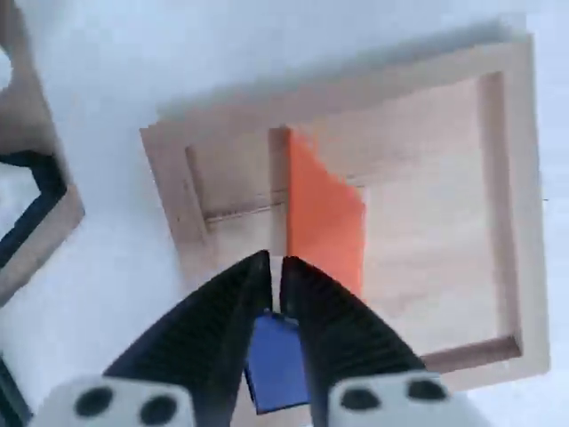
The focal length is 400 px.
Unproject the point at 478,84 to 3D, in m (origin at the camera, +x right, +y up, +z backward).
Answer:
(0.059, 0.041, -0.129)

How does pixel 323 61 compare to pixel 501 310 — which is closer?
pixel 323 61

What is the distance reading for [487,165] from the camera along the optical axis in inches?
5.36

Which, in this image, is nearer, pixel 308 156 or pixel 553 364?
pixel 308 156

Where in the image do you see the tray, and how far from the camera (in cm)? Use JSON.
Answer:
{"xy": [525, 222], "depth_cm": 14.2}

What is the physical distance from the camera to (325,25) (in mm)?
123

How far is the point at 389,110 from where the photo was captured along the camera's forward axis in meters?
0.131

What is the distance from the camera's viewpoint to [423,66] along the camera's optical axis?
0.127m

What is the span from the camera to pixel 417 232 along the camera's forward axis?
0.465 ft

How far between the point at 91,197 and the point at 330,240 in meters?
0.083

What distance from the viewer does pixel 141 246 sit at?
0.139 m

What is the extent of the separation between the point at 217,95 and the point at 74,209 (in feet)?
0.205

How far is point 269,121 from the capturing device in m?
0.130

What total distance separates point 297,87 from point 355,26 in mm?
25

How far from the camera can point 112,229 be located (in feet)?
0.452

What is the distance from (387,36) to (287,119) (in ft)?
0.131

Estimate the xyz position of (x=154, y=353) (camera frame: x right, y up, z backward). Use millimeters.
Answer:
(-31, -31, -89)
